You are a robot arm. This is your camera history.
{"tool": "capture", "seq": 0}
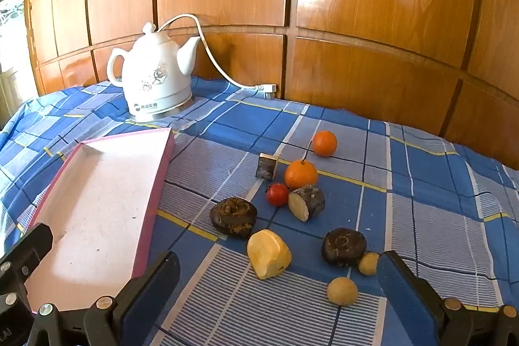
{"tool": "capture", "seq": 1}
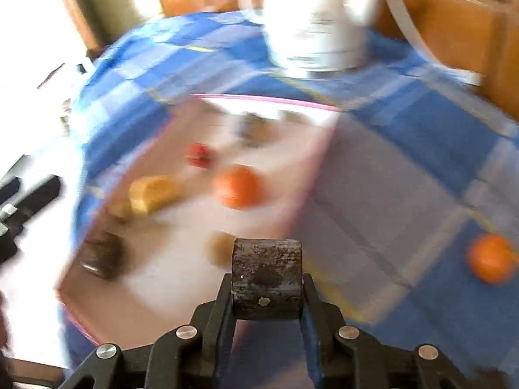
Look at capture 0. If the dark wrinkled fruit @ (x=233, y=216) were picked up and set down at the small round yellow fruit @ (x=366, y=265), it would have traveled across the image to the right.
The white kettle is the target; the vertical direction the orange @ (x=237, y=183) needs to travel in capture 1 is up.
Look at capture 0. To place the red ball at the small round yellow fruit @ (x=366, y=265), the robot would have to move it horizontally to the right in the image.
